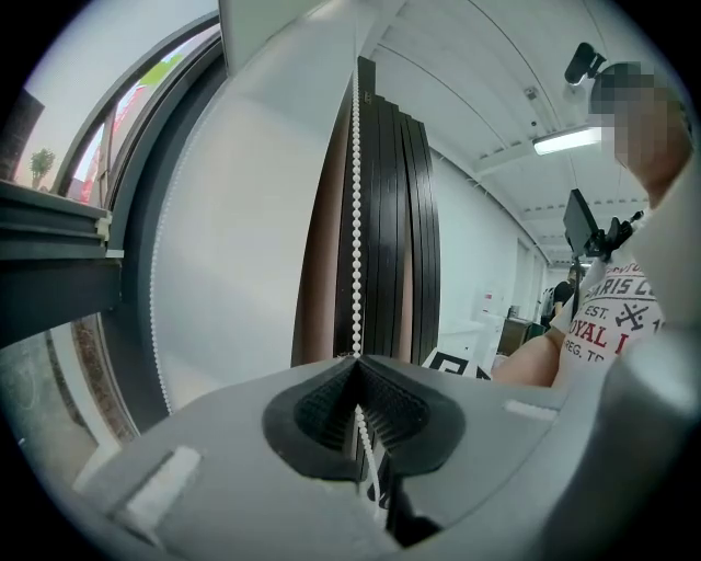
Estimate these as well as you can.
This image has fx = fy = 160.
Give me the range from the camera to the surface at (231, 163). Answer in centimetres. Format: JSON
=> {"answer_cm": 20}
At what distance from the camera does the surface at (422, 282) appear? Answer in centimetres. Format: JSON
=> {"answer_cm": 51}
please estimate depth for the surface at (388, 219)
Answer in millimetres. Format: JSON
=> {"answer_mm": 454}
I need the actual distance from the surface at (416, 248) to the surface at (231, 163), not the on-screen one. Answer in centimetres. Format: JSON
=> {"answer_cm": 50}
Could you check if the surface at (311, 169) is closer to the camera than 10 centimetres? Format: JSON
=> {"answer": false}
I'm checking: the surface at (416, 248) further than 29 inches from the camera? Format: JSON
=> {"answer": false}
